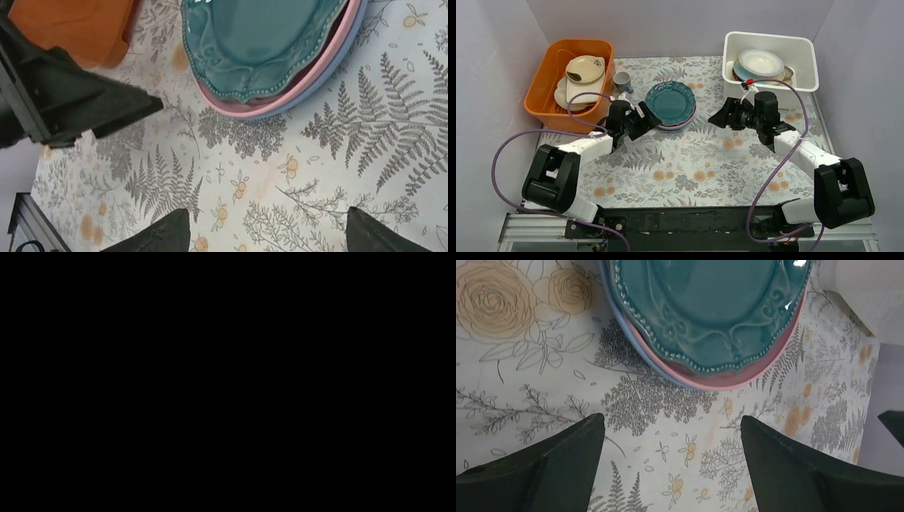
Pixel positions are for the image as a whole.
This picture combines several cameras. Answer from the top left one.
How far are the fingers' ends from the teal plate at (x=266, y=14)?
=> 21.2 centimetres
